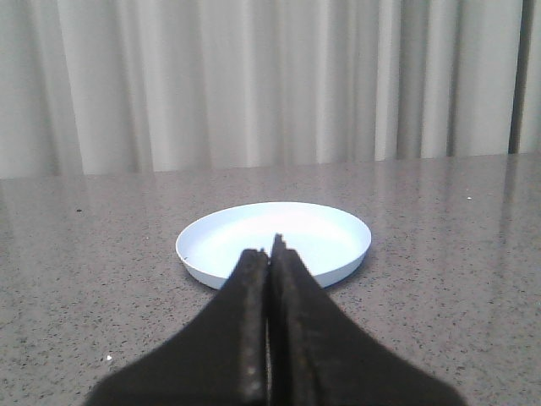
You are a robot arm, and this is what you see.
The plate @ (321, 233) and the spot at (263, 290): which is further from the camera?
the plate @ (321, 233)
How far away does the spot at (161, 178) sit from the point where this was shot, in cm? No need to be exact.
about 72cm
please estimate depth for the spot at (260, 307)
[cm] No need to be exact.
about 9cm
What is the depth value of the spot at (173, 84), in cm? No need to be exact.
about 71cm
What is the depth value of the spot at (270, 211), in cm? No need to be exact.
about 49cm
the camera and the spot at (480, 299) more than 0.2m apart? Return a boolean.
true
